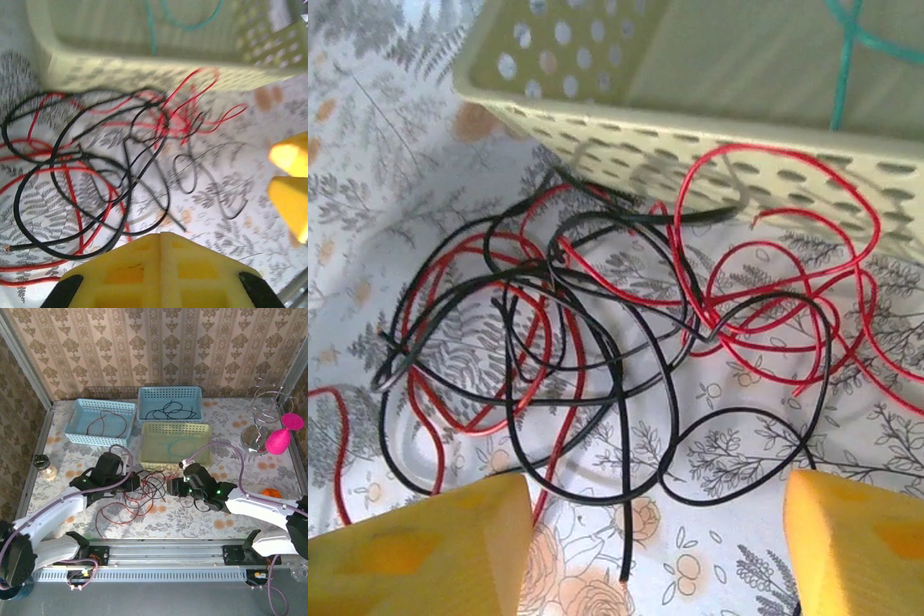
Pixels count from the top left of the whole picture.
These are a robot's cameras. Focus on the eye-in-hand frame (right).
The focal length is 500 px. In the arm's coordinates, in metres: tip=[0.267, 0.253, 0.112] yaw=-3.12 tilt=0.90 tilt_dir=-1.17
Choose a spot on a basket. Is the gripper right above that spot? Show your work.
Basket: at (777, 161)
Where the gripper would land: (773, 498)
Offset right in the picture ≈ 0.025 m
Offset up in the picture ≈ 0.088 m
Picture right, in the arm's axes = (cos(yaw), sin(yaw)) = (cos(-3.12), sin(-3.12)) = (-1.000, -0.022)
Picture up, in the arm's axes = (-sin(yaw), cos(yaw)) = (0.022, -1.000)
Move = offset right * picture right + offset up * picture up = 0.025 * (-1.000, -0.022) + 0.088 * (0.022, -1.000) = (-0.023, -0.089) m
New position = tip + move = (0.267, 0.253) + (-0.023, -0.089) = (0.244, 0.164) m
Distance to move = sqrt((-0.023)^2 + (-0.089)^2) = 0.092 m
Lined up (within 0.02 m)? 0.092 >= 0.02, so no
